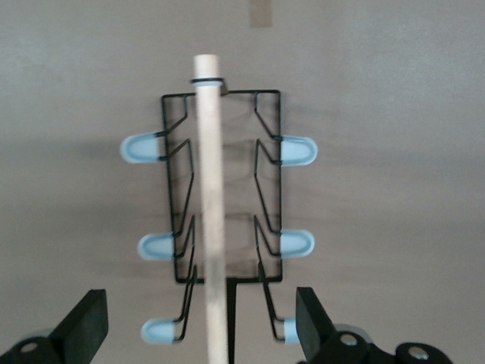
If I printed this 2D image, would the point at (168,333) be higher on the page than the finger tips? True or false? false
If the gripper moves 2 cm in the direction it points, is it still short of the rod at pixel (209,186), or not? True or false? true
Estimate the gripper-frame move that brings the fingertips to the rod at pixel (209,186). 0.2 cm right / 5.1 cm up / 4.0 cm forward
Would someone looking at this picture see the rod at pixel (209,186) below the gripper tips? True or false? false
